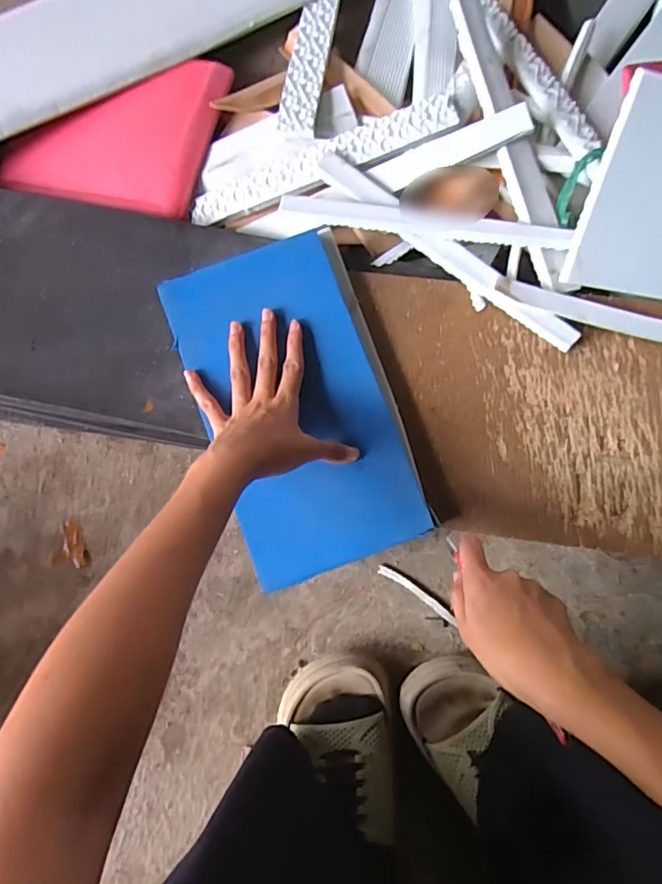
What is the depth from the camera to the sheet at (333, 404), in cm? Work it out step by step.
Edges: (243, 255), (352, 563)
Physical size across the line of sight ≈ 28.2 cm
Apparent size = sqrt((352 - 243)^2 + (563 - 255)^2) = 327 px
Focal length ≈ 530 px
Depth = focal length * physical size / apparent size = 530 * 28.2 / 327 = 45.7 cm
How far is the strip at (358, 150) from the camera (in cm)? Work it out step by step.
Edges: (192, 216), (455, 107)
Physical size across the line of sight ≈ 27.2 cm
Apparent size = sqrt((455 - 192)^2 + (216 - 107)^2) = 285 px
Depth = focal length * physical size / apparent size = 530 * 27.2 / 285 = 50.6 cm
